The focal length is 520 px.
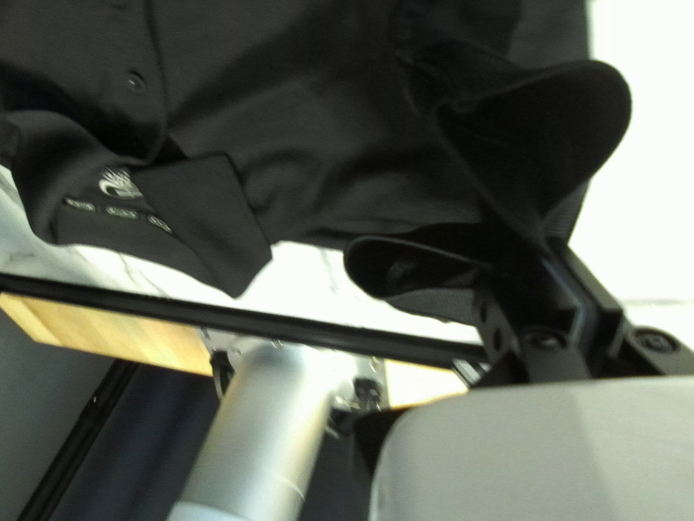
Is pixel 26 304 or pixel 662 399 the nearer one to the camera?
pixel 662 399

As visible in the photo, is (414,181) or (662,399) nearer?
(662,399)

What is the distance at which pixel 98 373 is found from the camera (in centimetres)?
82.5

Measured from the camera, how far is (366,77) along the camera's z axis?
24.6 cm

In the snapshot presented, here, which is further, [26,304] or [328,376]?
[26,304]

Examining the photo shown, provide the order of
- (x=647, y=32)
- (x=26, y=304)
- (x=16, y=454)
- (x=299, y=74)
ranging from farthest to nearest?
(x=16, y=454) > (x=26, y=304) > (x=299, y=74) > (x=647, y=32)

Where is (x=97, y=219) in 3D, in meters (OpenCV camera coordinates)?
(-0.183, -0.030, 0.372)

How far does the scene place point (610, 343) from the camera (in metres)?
0.116

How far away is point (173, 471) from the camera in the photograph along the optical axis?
762 millimetres

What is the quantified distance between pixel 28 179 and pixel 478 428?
14.69 inches

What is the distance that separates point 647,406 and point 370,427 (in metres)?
0.045

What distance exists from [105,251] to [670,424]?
1.428ft

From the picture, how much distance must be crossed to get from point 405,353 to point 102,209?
25.1 centimetres

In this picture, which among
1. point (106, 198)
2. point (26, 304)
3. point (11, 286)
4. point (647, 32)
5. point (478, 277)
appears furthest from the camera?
point (26, 304)

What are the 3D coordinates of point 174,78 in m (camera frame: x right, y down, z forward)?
(-0.091, -0.096, 0.272)

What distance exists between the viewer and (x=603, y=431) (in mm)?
72

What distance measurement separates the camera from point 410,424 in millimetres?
74

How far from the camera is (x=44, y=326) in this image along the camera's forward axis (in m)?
0.606

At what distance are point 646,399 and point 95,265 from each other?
45.9cm

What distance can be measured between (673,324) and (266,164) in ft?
0.858

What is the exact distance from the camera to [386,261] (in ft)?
0.633

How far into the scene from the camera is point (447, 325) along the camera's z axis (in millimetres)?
384

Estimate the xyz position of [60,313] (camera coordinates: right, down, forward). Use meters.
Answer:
(-0.323, 0.059, 0.567)
